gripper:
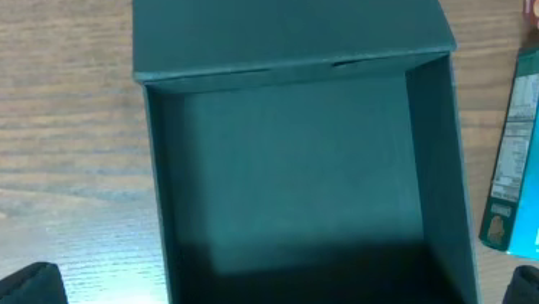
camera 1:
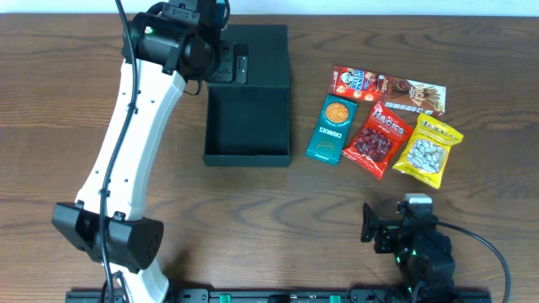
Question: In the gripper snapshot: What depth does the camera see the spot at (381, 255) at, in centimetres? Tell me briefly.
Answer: About 37.4 centimeters from the camera.

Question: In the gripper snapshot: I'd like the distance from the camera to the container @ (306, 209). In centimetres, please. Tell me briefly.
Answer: 36.8 centimeters or so.

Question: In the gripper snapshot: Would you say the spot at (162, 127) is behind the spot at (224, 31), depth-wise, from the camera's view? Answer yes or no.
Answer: Yes.

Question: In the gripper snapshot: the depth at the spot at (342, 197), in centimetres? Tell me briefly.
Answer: 37.1 centimeters.

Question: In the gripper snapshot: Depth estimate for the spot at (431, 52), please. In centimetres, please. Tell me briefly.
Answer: 29.0 centimeters or so.

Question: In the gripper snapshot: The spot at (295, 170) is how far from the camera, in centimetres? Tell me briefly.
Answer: It's about 36.7 centimeters away.

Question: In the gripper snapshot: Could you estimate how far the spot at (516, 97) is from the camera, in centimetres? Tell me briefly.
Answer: The camera is 36.9 centimeters from the spot at (516, 97).

